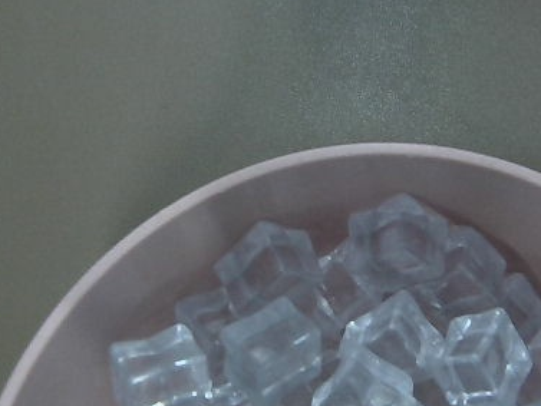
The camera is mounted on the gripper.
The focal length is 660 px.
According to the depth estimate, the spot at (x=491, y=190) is 17.8cm from the camera.
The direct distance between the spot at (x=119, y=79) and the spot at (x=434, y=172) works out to 16.0cm.
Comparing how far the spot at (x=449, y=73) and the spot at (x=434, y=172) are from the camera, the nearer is the spot at (x=434, y=172).
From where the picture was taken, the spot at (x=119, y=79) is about 28.9cm away.
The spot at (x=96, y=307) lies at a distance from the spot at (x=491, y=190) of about 11.0cm.
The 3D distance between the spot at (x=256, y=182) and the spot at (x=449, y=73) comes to 13.7cm.
